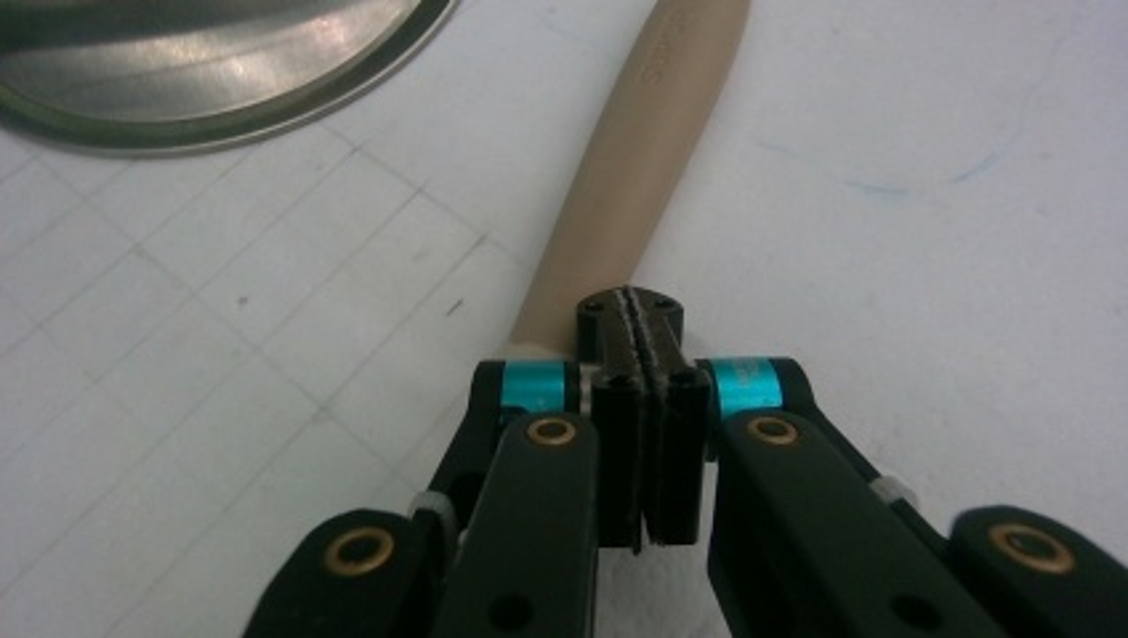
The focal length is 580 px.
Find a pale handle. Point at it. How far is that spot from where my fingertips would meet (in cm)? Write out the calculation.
Where the fingertips would meet: pixel (609, 352), depth ≈ 11.2 cm
Pale handle: pixel (674, 70), depth ≈ 12.4 cm
Ahead = object depth - fingertip depth = 12.4 - 11.2 = 1.2 cm
Right of the fingertips ≈ 1.5 cm
Down from the fingertips ≈ -6.0 cm
Total distance = √(ahead² + right² + down²) = √(1.2² + 1.5² + (-6.0)²) = 6.3 cm
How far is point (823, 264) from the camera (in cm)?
12.2
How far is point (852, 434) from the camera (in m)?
0.108
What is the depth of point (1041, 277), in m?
0.121
